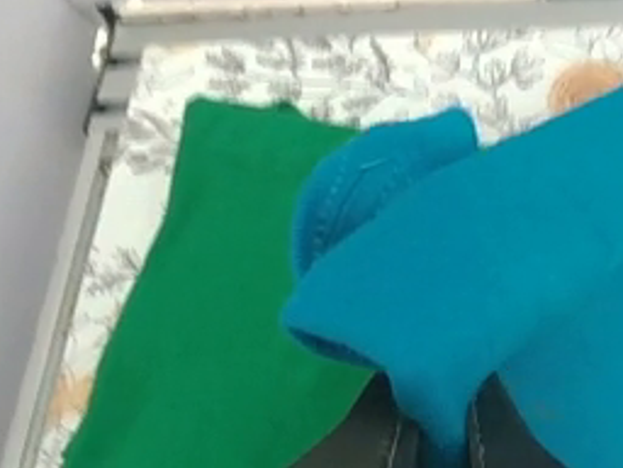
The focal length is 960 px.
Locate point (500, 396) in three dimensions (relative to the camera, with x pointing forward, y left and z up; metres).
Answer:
(0.121, -0.024, -0.021)

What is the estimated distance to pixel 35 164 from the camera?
1.701ft

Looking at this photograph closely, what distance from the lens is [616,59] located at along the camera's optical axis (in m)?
0.423

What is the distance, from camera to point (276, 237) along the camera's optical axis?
0.422 m

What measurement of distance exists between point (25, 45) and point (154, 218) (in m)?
0.121

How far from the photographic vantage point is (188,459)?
0.393m

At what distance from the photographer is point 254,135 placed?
1.468ft

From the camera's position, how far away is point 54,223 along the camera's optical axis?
1.734ft

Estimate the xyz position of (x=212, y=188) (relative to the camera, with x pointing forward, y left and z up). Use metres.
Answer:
(0.443, 0.043, 0.020)

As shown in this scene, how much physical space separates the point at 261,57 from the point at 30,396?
0.200 m

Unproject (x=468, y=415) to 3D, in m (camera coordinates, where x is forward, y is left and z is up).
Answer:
(0.117, -0.020, -0.023)

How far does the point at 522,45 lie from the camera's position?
444 mm

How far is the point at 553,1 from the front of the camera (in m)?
0.459

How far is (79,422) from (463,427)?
34.8 centimetres

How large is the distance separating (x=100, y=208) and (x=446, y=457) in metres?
0.413

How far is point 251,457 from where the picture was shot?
0.384m
